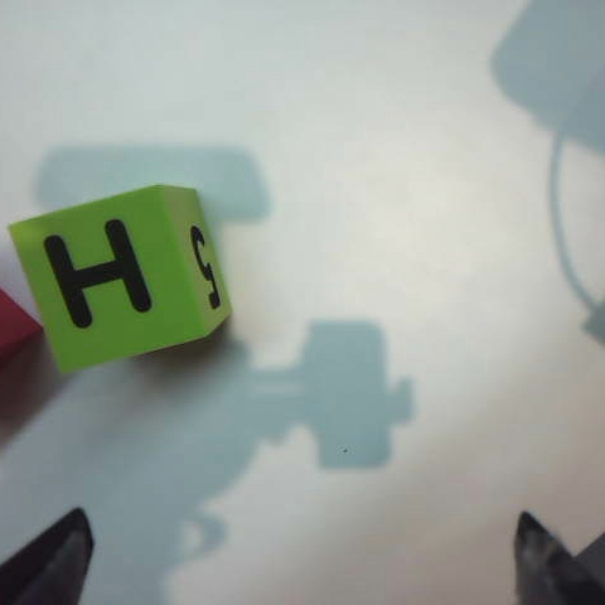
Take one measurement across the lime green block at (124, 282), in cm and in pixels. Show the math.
Physical size ≈ 5.1 cm
Opposite edges: (101, 199), (143, 352)
Size in the image = √((143 - 101)² + (352 - 199)²) = 159 px
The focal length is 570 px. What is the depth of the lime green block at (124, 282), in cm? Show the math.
Distance from the camera = focal length × physical size / size in the image = 570 × 5.1 / 159 = 18.3 cm
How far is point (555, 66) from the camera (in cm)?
22.9
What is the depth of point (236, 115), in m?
0.23
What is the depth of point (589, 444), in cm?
25.3
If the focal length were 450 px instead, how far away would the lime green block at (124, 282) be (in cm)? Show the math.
Distance from the camera = focal length × physical size / size in the image = 450 × 5.1 / 159 = 14.4 cm
